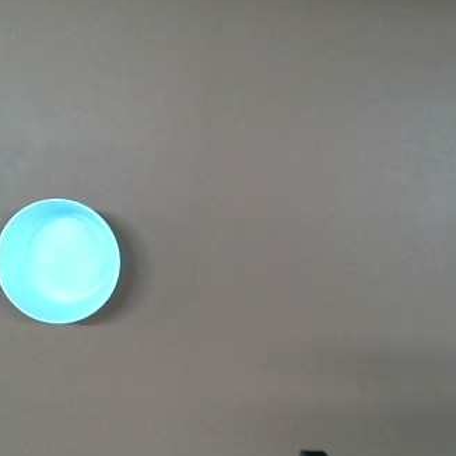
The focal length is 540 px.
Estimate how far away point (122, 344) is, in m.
0.569
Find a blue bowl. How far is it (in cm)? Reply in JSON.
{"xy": [58, 262], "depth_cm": 55.8}
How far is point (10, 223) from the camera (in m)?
0.522
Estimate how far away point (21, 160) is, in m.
0.554
